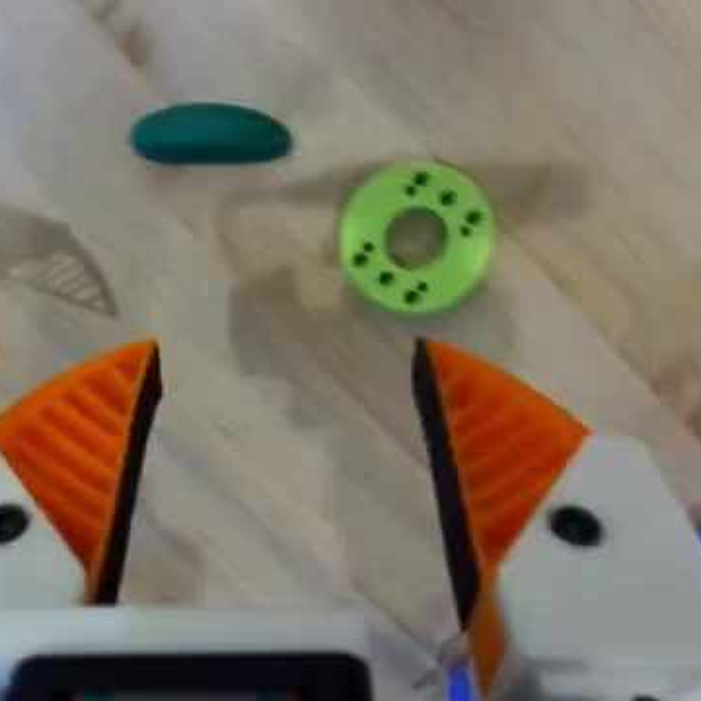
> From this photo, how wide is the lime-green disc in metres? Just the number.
0.089
